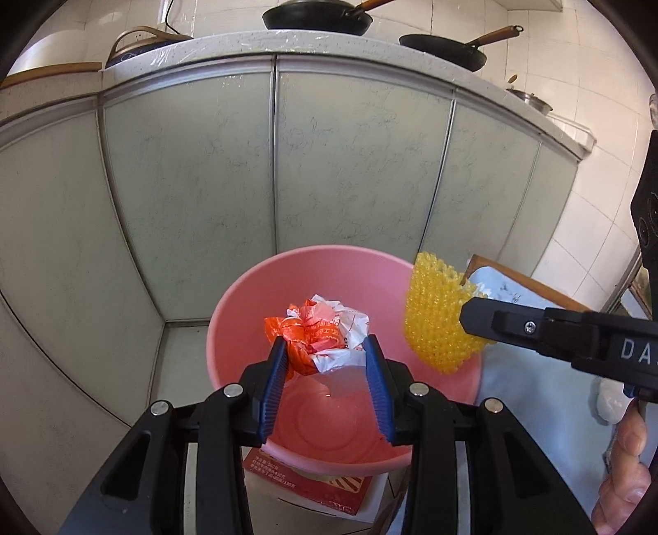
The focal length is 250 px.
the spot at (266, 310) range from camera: 10 inches
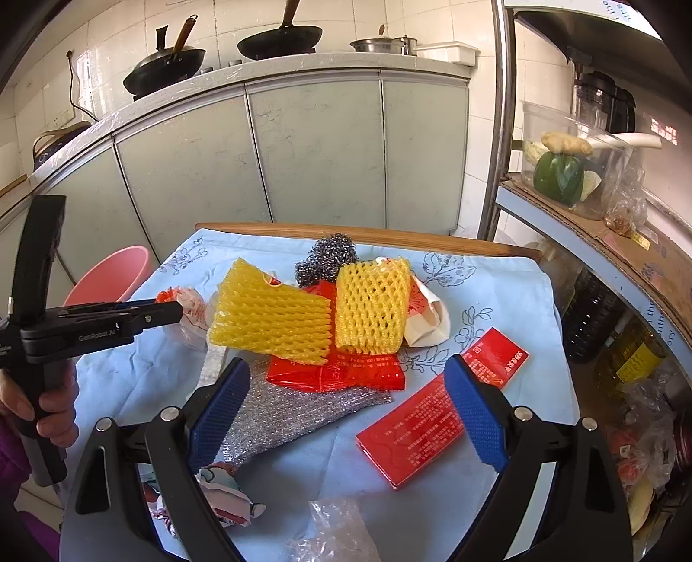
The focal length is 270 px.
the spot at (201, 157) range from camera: 23 inches
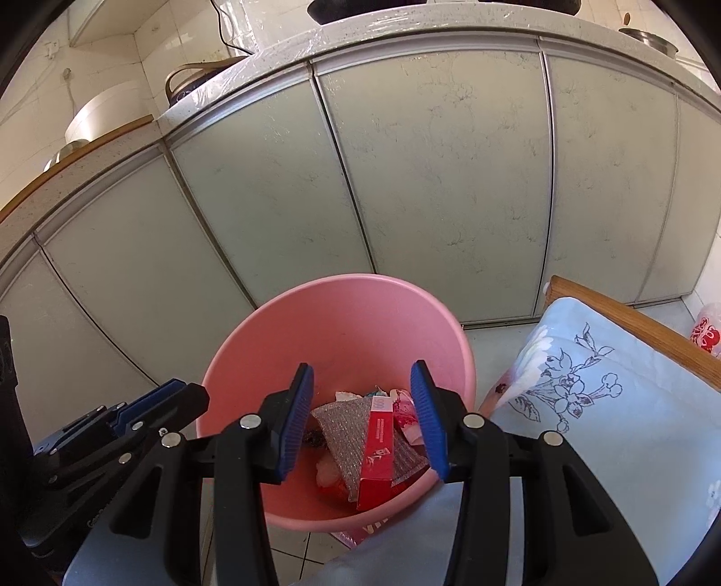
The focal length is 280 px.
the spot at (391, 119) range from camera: 16 inches
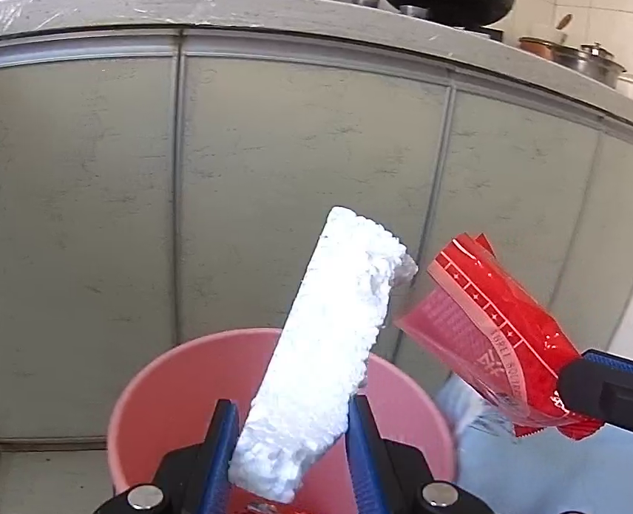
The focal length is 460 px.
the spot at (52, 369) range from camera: 25 inches
